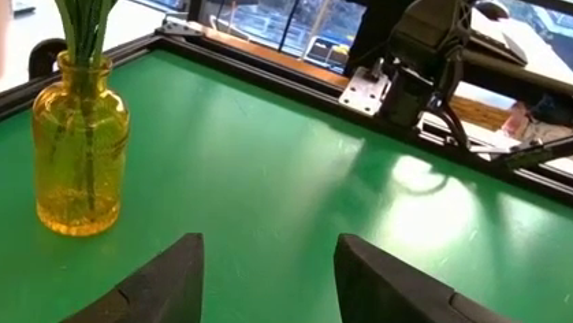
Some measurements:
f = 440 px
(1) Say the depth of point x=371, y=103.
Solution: 66.3 cm
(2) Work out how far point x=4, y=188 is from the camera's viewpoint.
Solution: 33.5 cm
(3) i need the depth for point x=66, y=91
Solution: 27.5 cm
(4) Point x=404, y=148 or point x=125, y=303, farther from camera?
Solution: point x=404, y=148
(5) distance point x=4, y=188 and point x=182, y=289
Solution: 33.7 cm
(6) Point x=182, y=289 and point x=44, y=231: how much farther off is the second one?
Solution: 23.7 cm
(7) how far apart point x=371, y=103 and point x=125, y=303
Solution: 62.4 cm
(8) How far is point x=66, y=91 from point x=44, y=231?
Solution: 11.2 cm
